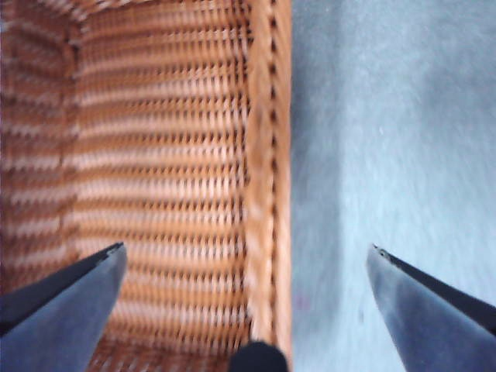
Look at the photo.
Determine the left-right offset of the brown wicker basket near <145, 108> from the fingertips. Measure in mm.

left 72

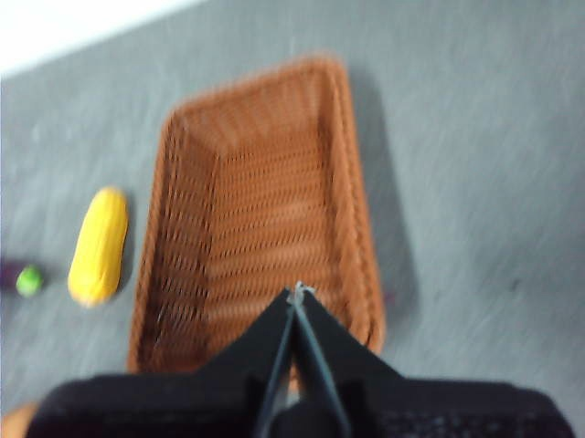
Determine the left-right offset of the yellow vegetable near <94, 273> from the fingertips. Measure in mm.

left 198

